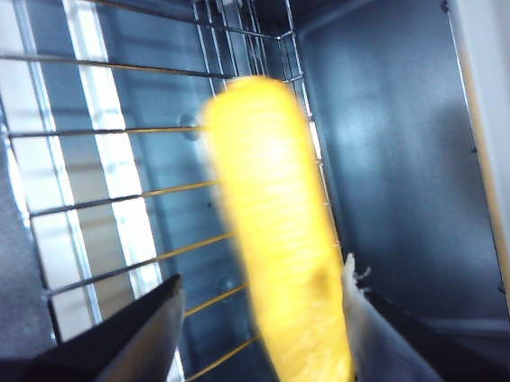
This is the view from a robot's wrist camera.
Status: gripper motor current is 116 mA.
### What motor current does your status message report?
116 mA

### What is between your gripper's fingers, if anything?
A long, bright yellow object that looks like an ear of corn is between them.

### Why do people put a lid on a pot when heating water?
A lid keeps the heat in, so the water boils sooner.

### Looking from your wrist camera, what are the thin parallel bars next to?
The thin bars are next to a long yellow object.

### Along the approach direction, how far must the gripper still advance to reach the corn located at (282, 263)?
0.9 inches

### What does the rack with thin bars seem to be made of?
Metal wire

